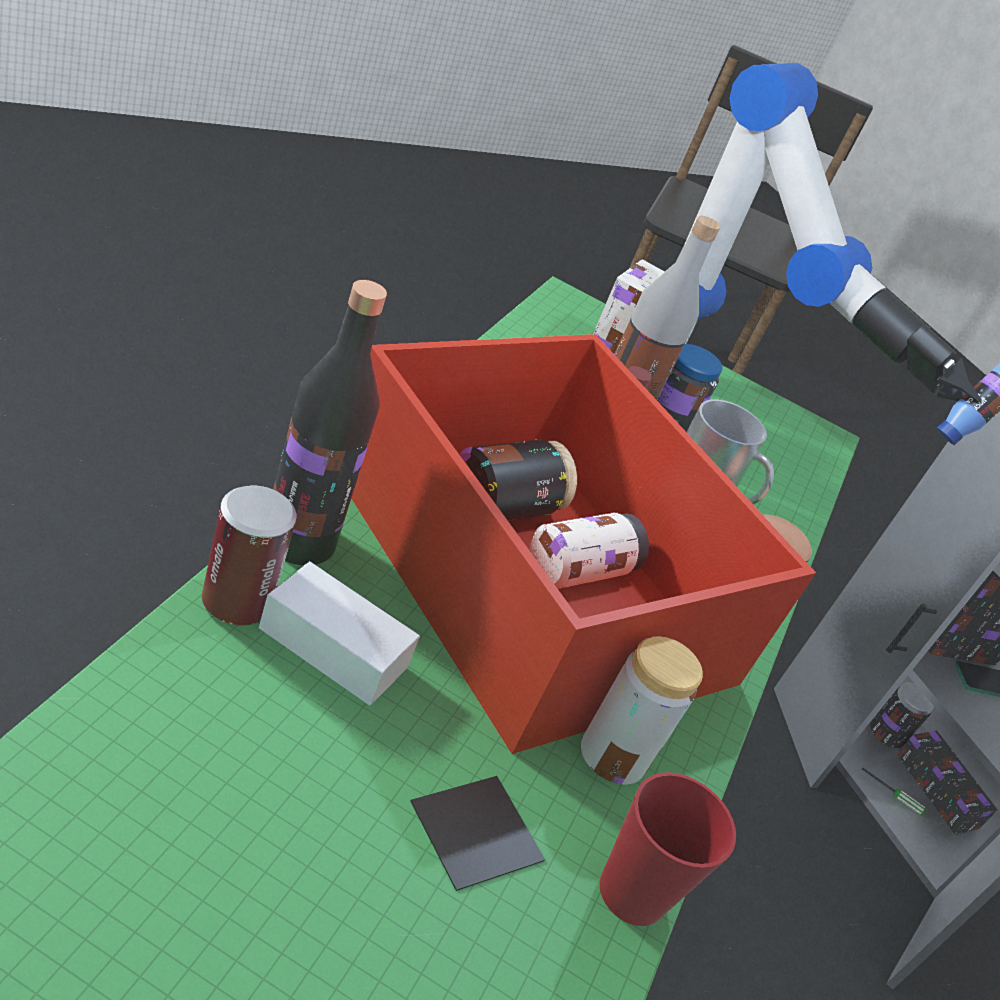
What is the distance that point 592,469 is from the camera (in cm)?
135.4

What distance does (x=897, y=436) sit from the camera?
139.67 inches

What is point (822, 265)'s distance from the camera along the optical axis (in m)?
1.433

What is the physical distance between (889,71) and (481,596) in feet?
13.346

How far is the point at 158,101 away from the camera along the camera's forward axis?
3.570 metres

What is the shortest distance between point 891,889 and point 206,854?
1.659 metres

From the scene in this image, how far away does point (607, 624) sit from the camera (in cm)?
96.1

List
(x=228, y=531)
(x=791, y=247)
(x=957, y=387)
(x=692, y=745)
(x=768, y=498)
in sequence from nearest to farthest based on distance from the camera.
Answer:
1. (x=228, y=531)
2. (x=692, y=745)
3. (x=957, y=387)
4. (x=768, y=498)
5. (x=791, y=247)

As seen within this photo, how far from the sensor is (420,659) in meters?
1.094

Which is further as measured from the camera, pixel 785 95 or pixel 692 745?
pixel 785 95

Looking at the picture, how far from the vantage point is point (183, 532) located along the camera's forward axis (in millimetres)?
2266

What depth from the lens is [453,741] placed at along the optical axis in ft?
3.383

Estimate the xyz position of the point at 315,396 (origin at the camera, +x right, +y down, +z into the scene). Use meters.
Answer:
(-0.166, -0.093, 1.026)

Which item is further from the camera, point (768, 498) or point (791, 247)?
point (791, 247)

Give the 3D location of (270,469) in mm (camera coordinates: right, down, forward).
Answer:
(-502, -67, 2493)

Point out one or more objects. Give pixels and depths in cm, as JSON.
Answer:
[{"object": "bottle", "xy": [331, 431], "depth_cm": 103.5}, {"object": "box", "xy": [338, 632], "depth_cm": 102.3}]

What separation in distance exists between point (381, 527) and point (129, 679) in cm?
31.8

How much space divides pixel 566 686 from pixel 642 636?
0.081m
